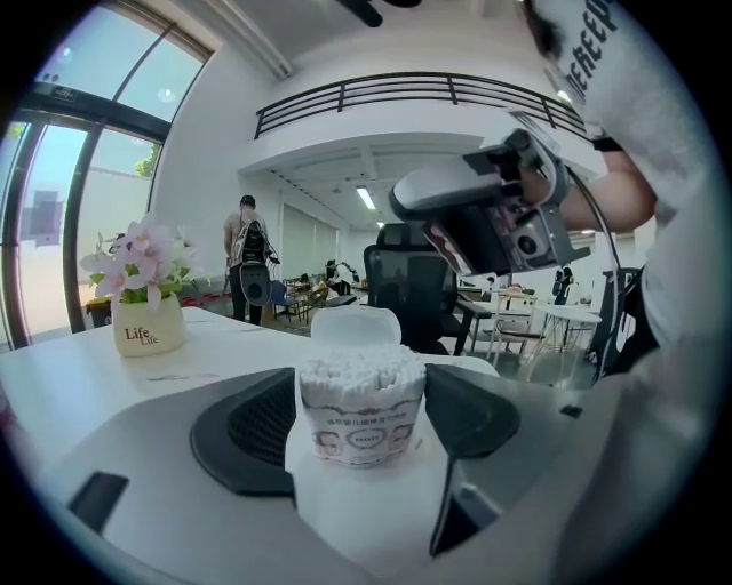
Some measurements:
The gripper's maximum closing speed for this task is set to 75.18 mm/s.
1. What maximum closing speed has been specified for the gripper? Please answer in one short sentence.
The maximum closing speed is 75.18 mm/s.
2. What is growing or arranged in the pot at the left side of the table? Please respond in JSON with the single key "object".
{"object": "flowers"}
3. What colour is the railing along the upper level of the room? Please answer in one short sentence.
The railing is black.
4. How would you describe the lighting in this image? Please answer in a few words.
Bright, with daylight and ceiling lights
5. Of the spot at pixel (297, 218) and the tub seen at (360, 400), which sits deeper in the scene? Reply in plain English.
Depth comparison of the spot at pixel (297, 218) and the tub seen at (360, 400): the farther is the spot at pixel (297, 218).
